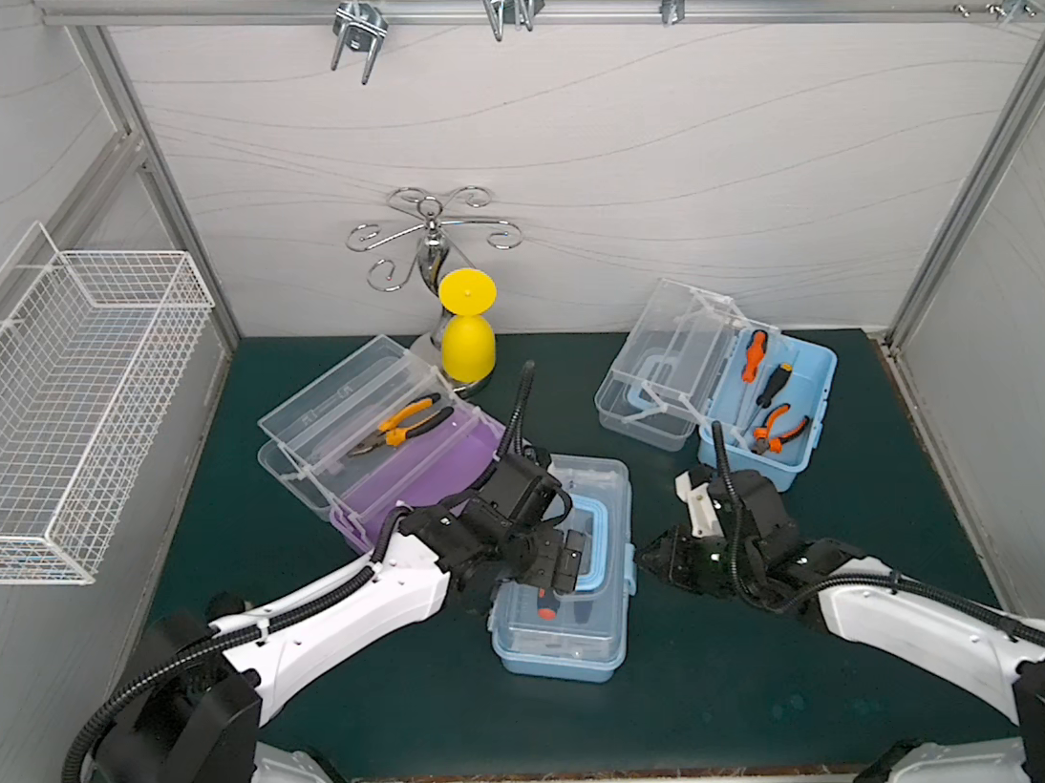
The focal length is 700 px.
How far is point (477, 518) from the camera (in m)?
0.652
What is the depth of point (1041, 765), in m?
0.457
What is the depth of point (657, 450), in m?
1.090
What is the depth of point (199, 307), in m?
0.798
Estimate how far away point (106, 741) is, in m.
0.446
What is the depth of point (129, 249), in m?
0.958
